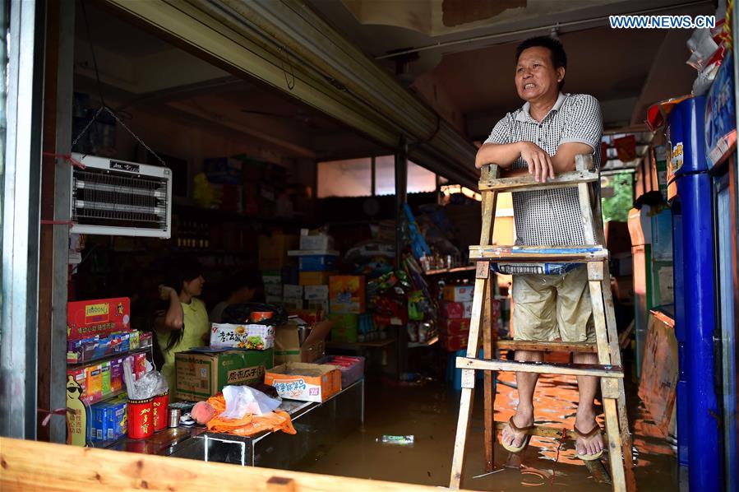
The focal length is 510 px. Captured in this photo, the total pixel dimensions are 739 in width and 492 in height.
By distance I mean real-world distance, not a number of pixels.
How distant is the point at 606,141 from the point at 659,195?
18.4 feet

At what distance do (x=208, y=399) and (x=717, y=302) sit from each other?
8.60ft

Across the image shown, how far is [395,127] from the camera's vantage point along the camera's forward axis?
4742 millimetres

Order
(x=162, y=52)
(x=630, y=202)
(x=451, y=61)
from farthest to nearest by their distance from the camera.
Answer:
(x=630, y=202) → (x=451, y=61) → (x=162, y=52)

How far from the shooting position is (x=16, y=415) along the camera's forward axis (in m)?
1.79

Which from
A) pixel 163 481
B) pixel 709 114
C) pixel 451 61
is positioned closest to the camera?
pixel 163 481

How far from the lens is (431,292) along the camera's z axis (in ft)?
18.6

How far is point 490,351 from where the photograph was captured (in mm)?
2533

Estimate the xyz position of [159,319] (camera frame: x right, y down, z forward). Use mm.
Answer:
(-1480, 517, 3602)

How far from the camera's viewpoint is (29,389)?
5.87ft

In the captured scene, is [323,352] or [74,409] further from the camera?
[323,352]

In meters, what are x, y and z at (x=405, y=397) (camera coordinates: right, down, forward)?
(0.33, 1.38, 4.64)

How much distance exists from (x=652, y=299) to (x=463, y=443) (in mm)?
3114

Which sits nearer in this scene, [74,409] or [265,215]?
[74,409]

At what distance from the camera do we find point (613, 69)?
6840mm

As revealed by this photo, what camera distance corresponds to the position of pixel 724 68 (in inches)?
75.0

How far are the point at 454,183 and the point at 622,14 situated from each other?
3944mm

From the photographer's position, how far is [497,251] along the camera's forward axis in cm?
200

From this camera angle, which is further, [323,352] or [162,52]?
[162,52]

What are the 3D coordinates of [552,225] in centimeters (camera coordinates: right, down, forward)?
(81, -9, 227)

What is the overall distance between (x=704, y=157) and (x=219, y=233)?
6.04 meters

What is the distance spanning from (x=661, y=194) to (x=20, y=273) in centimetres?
402

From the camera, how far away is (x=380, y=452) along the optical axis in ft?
10.9
